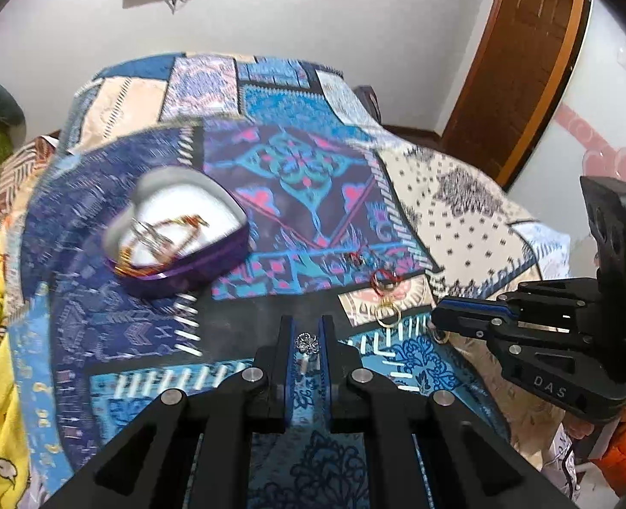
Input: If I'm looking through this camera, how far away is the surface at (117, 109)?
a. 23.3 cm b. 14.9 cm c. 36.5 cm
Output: c. 36.5 cm
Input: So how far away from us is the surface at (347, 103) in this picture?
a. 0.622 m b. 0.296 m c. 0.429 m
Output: a. 0.622 m
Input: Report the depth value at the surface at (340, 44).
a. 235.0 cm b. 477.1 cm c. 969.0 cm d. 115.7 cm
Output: d. 115.7 cm
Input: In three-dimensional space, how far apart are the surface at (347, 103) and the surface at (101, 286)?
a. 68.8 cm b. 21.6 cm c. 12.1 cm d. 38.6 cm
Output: a. 68.8 cm
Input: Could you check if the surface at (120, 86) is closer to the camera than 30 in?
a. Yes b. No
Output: a. Yes
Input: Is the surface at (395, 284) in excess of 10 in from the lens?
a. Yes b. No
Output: b. No
